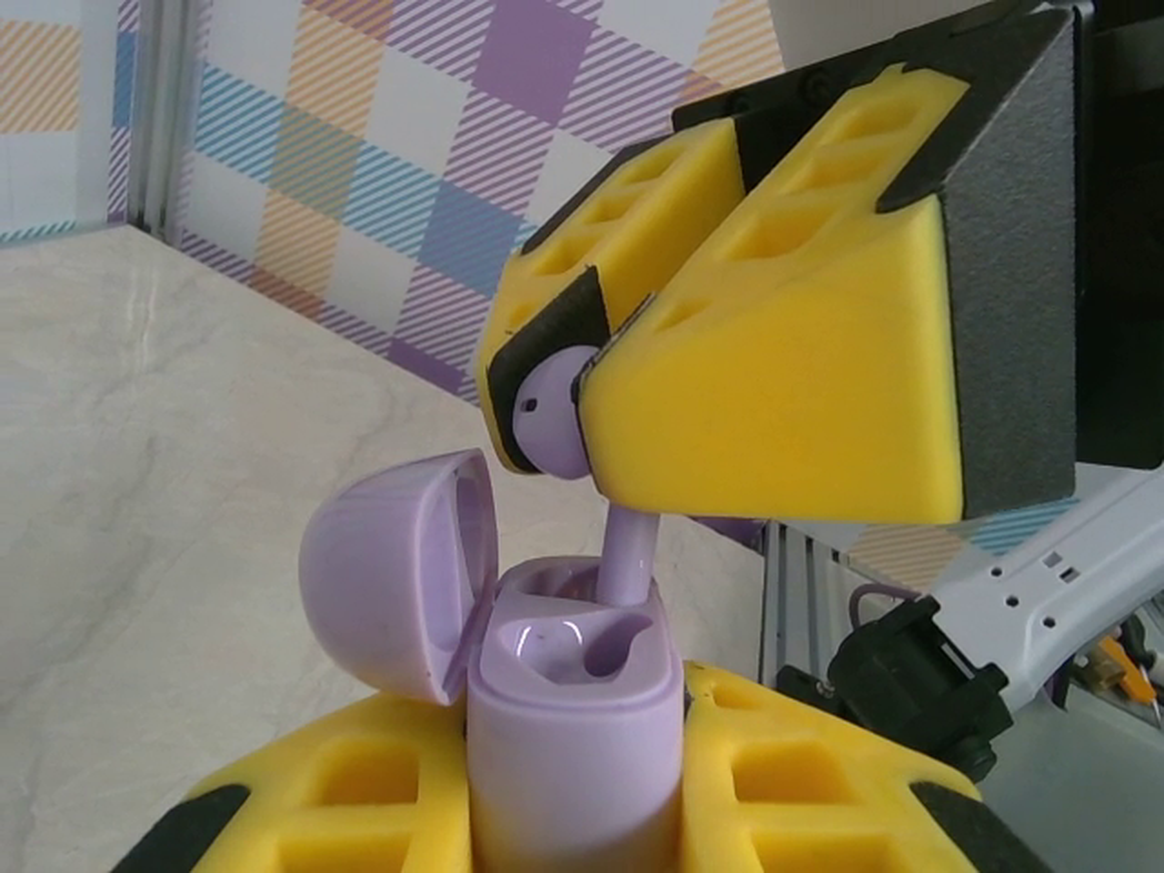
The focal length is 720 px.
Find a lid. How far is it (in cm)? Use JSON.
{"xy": [391, 573], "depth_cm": 6.1}
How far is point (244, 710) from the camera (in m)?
0.358
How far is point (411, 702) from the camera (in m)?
0.073
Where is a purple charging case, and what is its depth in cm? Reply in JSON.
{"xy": [573, 728], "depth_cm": 5.6}
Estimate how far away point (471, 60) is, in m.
0.633
